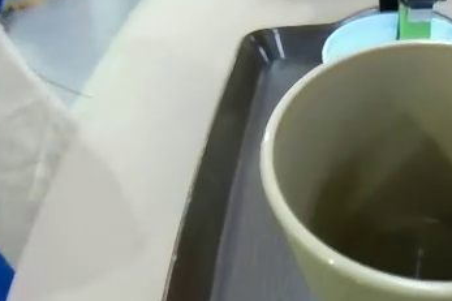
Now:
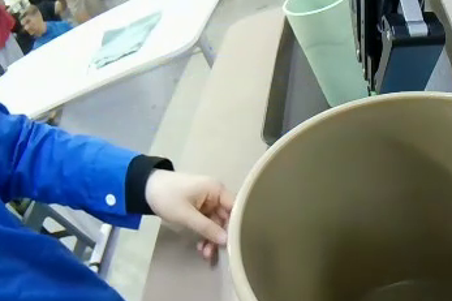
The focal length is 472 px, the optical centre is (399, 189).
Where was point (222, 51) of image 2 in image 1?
out of view
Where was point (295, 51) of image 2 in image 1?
out of view
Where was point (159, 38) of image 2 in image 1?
out of view
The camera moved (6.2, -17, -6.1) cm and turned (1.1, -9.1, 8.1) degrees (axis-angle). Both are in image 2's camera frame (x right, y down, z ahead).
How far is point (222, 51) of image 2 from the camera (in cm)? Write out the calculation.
In image 1: out of view, so can't triangulate
Depth: about 85.7 cm
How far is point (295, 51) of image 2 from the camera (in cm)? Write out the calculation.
In image 1: out of view, so can't triangulate
Depth: about 77.7 cm
